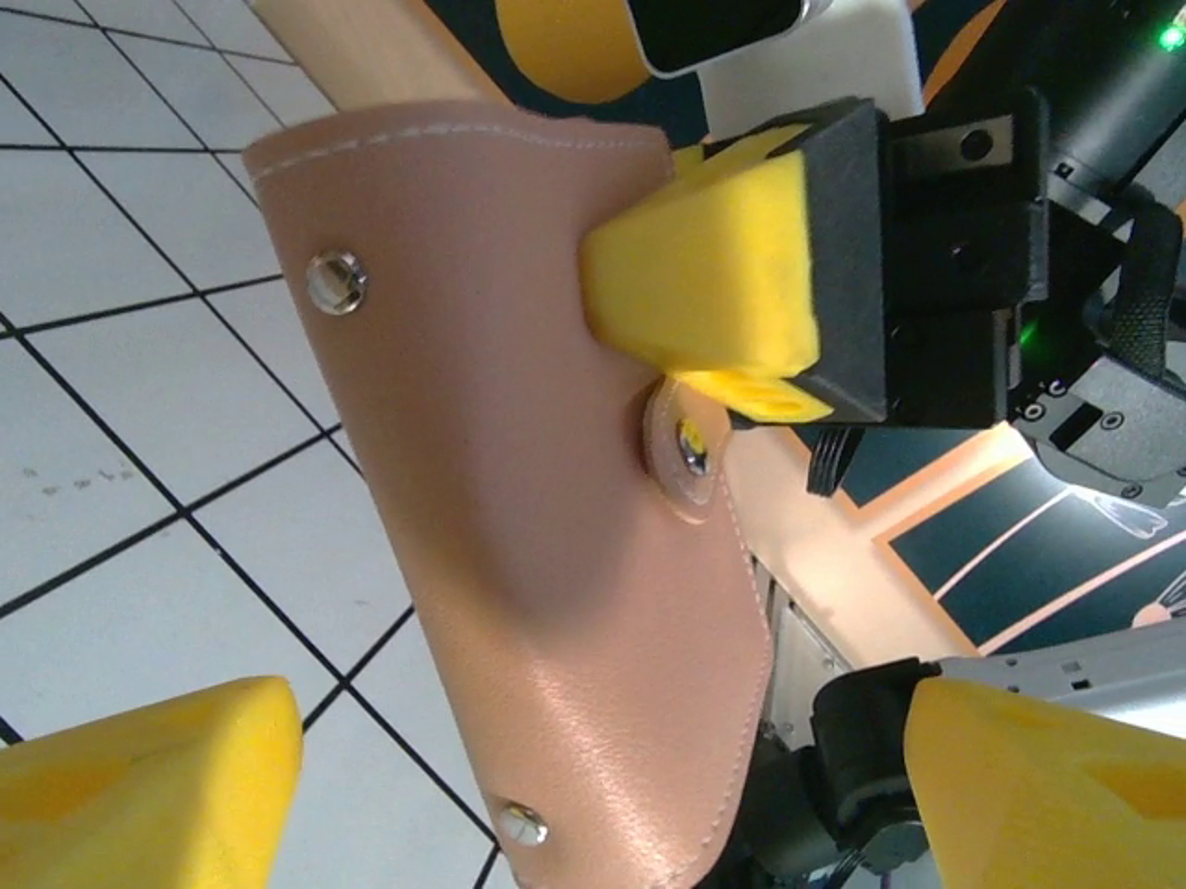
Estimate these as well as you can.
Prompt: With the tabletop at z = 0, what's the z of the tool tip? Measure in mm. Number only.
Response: 213

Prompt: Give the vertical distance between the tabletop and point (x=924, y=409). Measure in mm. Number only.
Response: 257

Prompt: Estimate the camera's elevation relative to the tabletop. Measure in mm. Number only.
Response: 273

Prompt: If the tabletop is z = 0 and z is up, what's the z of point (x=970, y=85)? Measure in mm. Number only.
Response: 314

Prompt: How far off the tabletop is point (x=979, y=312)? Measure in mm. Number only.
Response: 277

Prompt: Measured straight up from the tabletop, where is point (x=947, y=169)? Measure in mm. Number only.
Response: 290

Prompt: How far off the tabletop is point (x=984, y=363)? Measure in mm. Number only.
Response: 272

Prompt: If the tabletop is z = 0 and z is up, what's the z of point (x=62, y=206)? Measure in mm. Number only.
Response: 0

